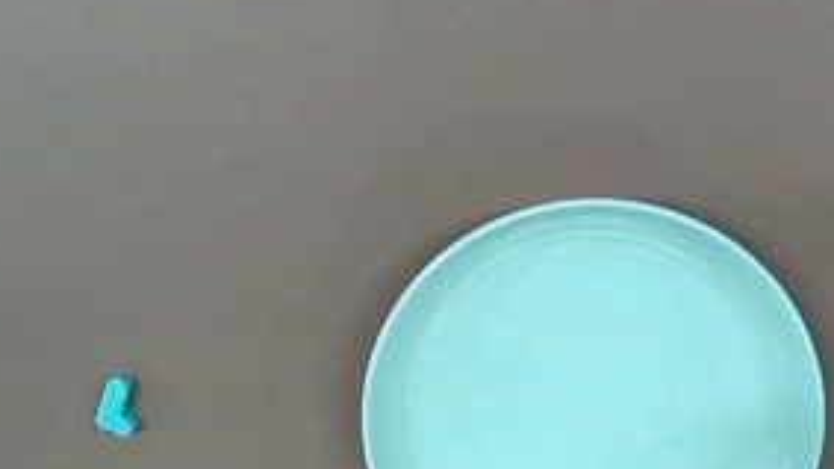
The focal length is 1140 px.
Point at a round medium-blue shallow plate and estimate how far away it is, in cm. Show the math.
Position in the image: (596, 405)
Endpoints: (363, 415), (823, 415)
Apparent span = 823 − 363 = 460 px
Real span ≈ 19.8 cm
Distance from the camera = focal length × real span / apparent span = 1140 × 19.8 / 460 = 49.1 cm
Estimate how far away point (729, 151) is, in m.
0.478
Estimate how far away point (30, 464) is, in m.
0.521
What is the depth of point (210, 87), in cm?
46.9
